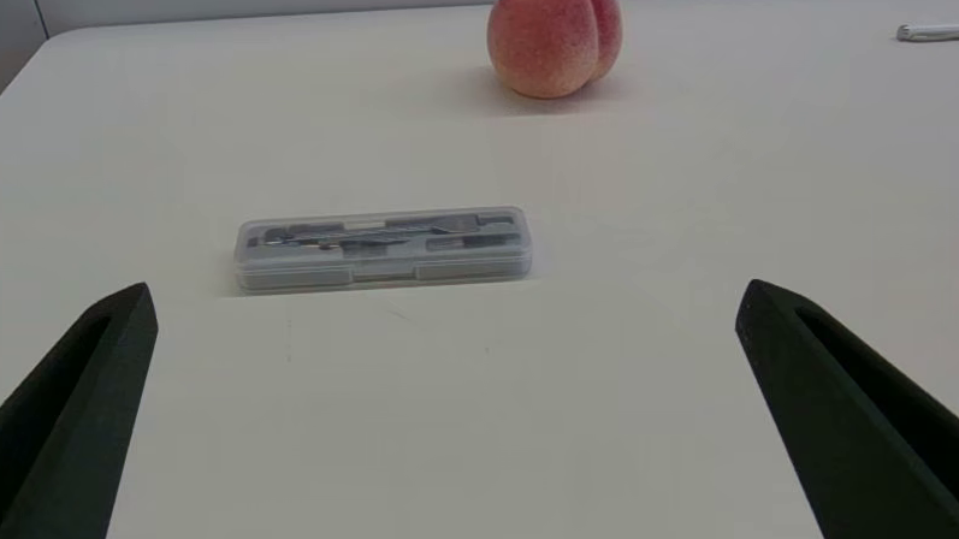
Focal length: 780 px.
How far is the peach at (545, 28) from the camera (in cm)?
41.9
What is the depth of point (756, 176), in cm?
38.4
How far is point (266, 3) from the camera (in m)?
0.58
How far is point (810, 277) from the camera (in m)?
0.32
